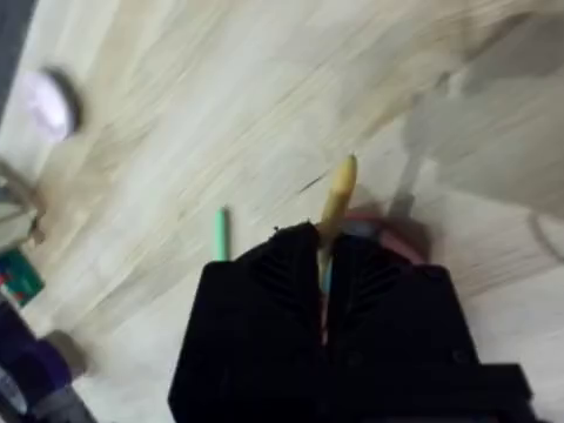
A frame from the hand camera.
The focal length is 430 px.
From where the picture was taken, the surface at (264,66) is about 13 in away.
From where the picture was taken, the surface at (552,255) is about 10 in away.
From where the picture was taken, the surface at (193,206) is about 18 in away.
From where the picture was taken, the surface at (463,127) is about 10 in away.
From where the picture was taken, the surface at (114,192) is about 21 in away.
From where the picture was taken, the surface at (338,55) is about 11 in away.
